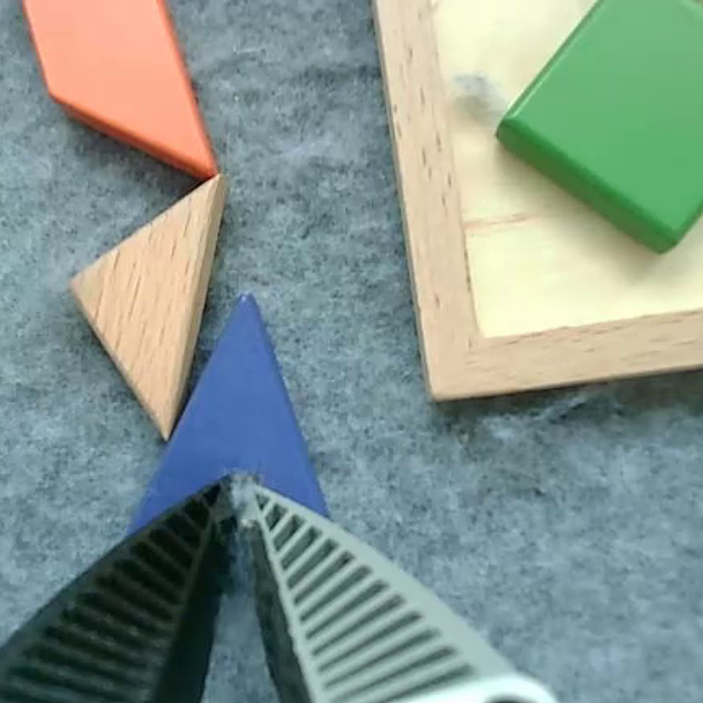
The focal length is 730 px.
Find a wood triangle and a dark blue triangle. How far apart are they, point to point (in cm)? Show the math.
Wood triangle: pixel (158, 301), depth ≈ 13.1 cm
Dark blue triangle: pixel (237, 414), depth ≈ 13.0 cm
Difference in the image plane ≈ 2.5 cm
Depth difference = 13.1 − 13.0 = 0.1 cm
Distance = √(difference in the image plane² + depth difference²) = √(2.5² + 0.1²) = 2.5 cm
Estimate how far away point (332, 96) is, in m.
0.138
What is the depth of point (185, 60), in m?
0.142
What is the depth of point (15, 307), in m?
0.144
